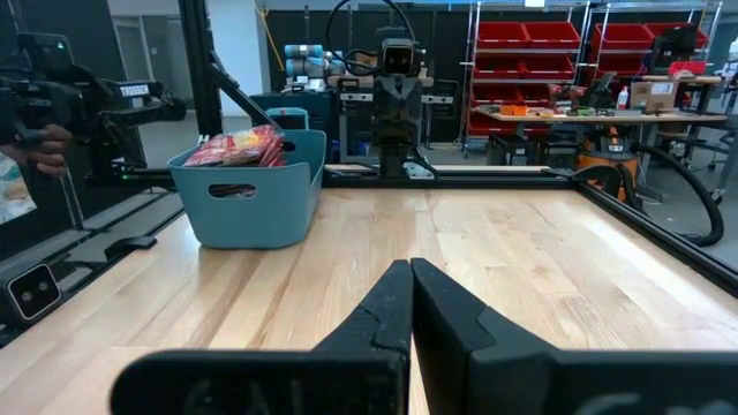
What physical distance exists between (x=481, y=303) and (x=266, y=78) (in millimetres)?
5150

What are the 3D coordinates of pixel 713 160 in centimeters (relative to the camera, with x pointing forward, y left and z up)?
(346.6, -320.2, 46.5)

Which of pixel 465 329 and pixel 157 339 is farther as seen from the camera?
pixel 157 339

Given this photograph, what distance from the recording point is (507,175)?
2.524ft

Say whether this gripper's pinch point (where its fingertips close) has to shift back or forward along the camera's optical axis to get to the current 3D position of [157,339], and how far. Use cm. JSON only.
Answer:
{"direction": "forward", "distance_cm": 23.3}

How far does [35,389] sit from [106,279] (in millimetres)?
166

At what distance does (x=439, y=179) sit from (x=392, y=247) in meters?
0.28

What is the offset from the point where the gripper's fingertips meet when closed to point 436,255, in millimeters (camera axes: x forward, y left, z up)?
(381, -75, -40)

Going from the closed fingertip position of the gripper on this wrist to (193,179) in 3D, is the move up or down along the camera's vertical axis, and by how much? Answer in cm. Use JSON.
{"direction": "up", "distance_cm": 5.6}

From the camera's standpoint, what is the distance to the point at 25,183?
2.24 m

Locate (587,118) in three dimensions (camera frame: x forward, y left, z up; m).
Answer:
(2.747, -1.603, 0.683)

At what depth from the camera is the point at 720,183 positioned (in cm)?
301.1

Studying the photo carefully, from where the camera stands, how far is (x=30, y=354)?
1.068 feet

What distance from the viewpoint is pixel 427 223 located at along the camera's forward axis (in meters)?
0.59

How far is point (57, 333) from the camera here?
349 mm

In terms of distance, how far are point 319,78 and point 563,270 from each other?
8.531 ft

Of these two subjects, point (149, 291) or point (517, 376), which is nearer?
point (517, 376)

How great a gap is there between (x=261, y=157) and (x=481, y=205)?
14.87 inches

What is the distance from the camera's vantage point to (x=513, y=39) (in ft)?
12.18

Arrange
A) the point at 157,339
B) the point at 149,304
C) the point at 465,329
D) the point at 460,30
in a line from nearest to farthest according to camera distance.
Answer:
the point at 465,329 → the point at 157,339 → the point at 149,304 → the point at 460,30

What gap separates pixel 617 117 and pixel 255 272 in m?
3.12

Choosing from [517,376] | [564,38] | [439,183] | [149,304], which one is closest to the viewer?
[517,376]

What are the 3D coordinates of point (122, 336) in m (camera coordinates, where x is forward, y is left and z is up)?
(0.345, 0.231, -0.117)

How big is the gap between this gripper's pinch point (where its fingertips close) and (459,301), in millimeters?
34

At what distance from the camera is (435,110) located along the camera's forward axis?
23.52 inches

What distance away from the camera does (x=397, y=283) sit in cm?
8.7
